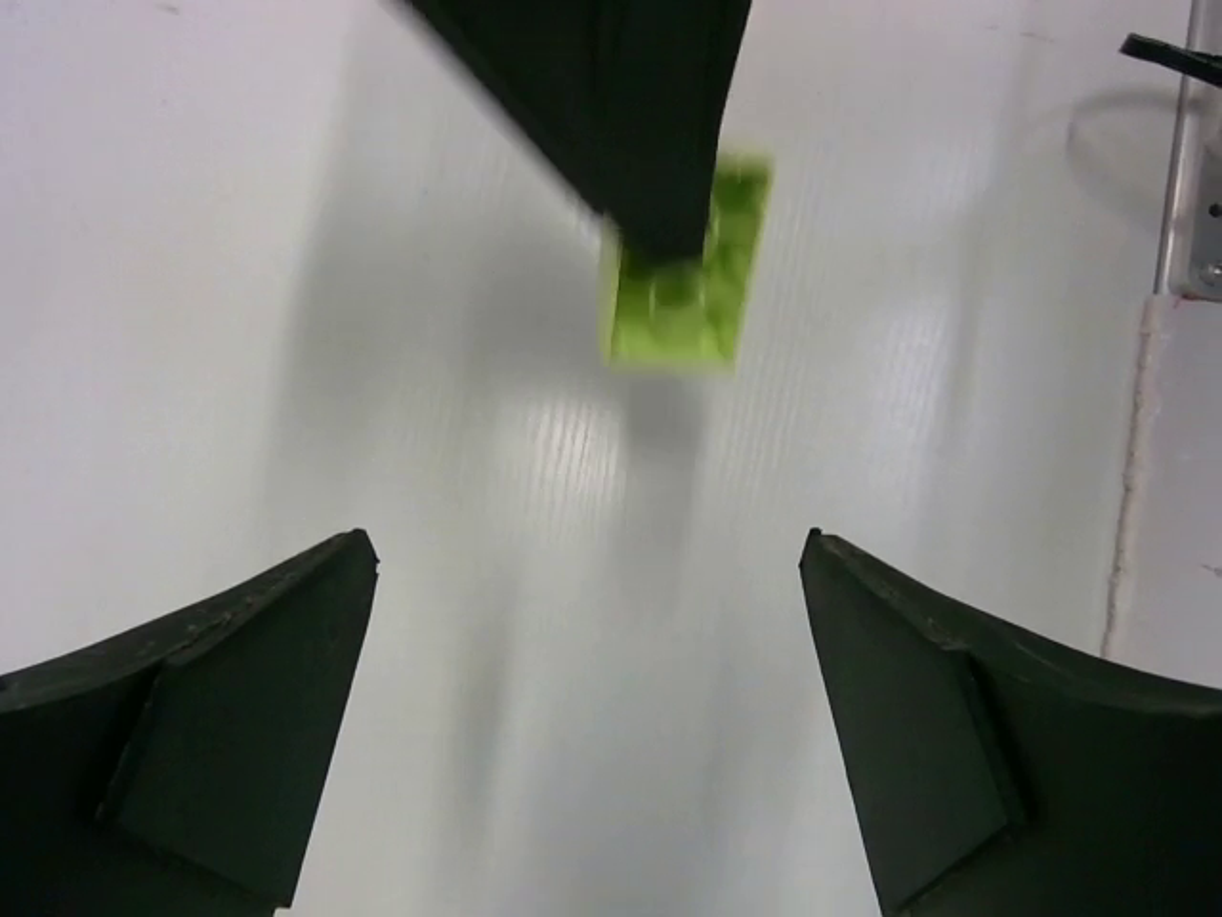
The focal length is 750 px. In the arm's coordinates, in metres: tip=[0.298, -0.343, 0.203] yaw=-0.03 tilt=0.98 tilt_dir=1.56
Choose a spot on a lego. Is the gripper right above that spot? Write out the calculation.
Lego: pixel (688, 277)
Where the gripper would land: (614, 547)
Error right in the image ≈ 0.023 m
Error up in the image ≈ 0.061 m
Image right, in the arm's axes = (cos(yaw), sin(yaw)) = (cos(-0.03), sin(-0.03)) = (1.000, -0.030)
Image up, in the arm's axes = (-sin(yaw), cos(yaw)) = (0.030, 1.000)
Move = error right × image right + error up × image up = 0.023 × (1.000, -0.030) + 0.061 × (0.030, 1.000) = (0.025, 0.060) m
New position = tip + move = (0.298, -0.343) + (0.025, 0.060) = (0.323, -0.283) m
Distance to move = √(0.025² + 0.060²) = 0.065 m
Lined up (within 0.02 m)? 0.065 ≥ 0.02, so no
